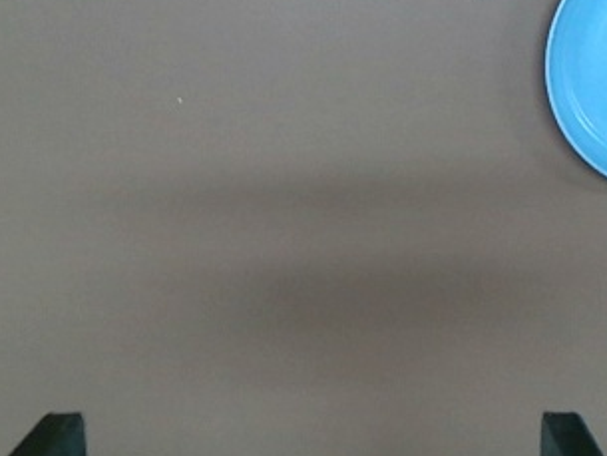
Seen from the camera, the blue plate at (586, 80) lies at a depth of 54.6 cm.
The image puts the surface at (327, 32) at a depth of 55.9 cm.
The camera sees the surface at (359, 156) at a depth of 58.4 cm.
